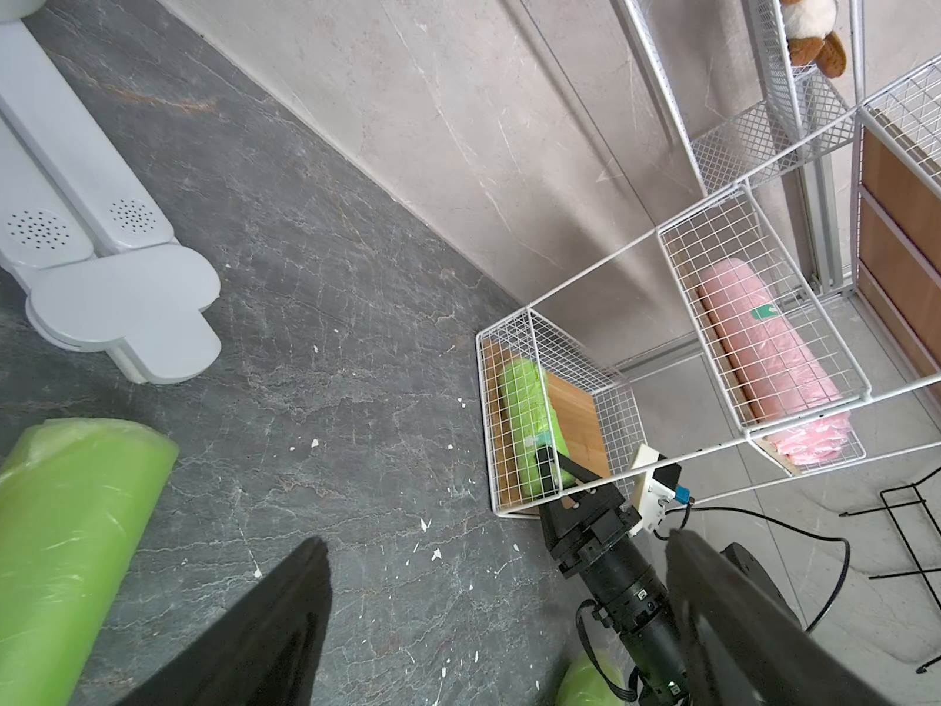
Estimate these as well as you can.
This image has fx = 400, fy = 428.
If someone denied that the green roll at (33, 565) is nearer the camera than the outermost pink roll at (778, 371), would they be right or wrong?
wrong
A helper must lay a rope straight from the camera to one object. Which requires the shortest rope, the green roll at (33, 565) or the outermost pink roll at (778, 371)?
the green roll
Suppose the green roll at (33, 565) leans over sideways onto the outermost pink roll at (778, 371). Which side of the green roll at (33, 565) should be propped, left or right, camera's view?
right
